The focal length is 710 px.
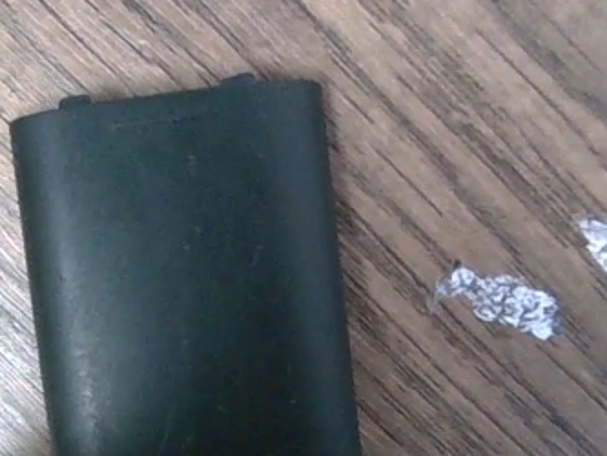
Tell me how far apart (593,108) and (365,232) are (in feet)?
0.105

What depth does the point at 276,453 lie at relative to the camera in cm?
8.4

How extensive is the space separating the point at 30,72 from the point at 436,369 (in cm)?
6.5

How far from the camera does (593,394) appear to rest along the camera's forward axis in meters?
0.096

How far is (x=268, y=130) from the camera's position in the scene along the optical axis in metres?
0.083

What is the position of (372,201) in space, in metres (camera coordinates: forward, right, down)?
(0.092, 0.009, -0.003)

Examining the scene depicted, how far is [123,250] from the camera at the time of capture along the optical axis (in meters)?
0.082

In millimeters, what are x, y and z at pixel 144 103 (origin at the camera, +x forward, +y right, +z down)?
(81, -18, -14)

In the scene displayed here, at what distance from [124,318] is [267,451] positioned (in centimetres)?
2.3

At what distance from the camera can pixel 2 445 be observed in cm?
9.3

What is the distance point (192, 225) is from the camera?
0.082m

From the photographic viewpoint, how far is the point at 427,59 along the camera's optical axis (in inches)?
3.60

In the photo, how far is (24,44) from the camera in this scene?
89mm

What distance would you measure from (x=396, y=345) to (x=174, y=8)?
5.2cm

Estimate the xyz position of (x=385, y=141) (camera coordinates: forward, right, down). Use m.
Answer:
(0.092, 0.010, -0.011)

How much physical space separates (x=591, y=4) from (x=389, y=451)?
0.062m

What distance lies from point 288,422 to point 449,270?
0.094ft

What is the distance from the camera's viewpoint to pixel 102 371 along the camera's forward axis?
8.3 centimetres
